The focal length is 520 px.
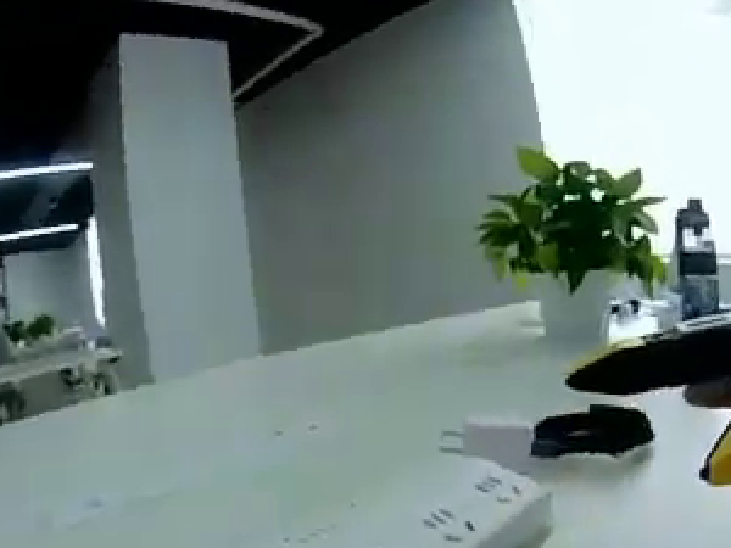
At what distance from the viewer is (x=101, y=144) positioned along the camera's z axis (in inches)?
110.99

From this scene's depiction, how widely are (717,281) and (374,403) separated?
62.9 centimetres

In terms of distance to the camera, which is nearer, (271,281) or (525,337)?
(525,337)

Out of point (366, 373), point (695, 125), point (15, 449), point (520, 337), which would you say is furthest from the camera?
point (695, 125)

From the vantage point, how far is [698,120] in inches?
72.28

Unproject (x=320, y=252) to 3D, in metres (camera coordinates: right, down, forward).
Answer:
(-0.305, -0.153, 3.537)

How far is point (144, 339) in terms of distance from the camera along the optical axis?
8.510ft

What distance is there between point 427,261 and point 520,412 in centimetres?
246.6

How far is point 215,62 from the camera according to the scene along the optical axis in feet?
9.982

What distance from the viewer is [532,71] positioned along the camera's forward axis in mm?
2381

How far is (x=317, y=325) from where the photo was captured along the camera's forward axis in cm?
361.1

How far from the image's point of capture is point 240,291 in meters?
3.031

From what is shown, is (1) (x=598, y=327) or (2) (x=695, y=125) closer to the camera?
(1) (x=598, y=327)

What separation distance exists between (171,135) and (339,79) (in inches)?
45.50

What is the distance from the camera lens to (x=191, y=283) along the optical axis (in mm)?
2808

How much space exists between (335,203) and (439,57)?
119.5cm

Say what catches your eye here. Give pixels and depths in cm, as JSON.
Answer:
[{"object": "potted plant", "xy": [571, 227], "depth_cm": 87.0}, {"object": "white charger", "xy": [503, 439], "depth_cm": 33.0}, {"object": "white pillar", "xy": [171, 193], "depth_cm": 277.0}]

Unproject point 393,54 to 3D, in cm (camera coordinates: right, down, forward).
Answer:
(18.2, -136.5, 297.4)
